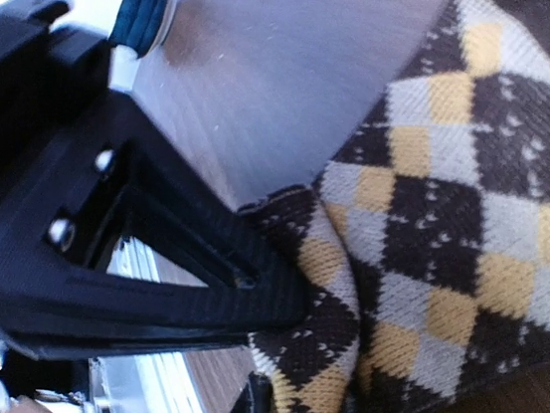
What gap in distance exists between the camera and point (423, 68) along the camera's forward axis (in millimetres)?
78

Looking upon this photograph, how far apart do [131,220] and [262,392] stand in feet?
0.223

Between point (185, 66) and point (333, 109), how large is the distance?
0.185m

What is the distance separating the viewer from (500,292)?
0.058 m

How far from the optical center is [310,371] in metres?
0.075

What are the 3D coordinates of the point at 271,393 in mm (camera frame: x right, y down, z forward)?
(-2, 47, 77)

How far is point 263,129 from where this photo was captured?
0.142m

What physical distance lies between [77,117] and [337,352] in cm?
8.8

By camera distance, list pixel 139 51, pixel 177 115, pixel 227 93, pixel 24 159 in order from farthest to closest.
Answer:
pixel 139 51 > pixel 177 115 > pixel 227 93 > pixel 24 159

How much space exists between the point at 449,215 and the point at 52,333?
0.101 m

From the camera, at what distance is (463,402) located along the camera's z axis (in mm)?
61

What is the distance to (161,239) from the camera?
10.5 cm

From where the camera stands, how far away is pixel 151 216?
10.1 centimetres

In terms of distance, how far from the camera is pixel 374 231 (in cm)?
8.8

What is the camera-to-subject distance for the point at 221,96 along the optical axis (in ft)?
0.597

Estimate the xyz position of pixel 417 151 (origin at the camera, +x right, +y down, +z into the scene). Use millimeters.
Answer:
(36, -14, 79)

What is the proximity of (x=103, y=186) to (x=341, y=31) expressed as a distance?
0.301 ft

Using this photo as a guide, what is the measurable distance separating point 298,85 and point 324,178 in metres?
0.043

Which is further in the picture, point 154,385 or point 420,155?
point 154,385

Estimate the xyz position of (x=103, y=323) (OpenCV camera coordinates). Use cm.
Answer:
(-3.9, 2.6, 6.7)

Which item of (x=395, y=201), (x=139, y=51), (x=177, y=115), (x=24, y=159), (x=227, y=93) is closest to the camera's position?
(x=24, y=159)

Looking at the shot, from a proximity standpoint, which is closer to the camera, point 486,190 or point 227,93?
point 486,190

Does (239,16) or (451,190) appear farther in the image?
(239,16)
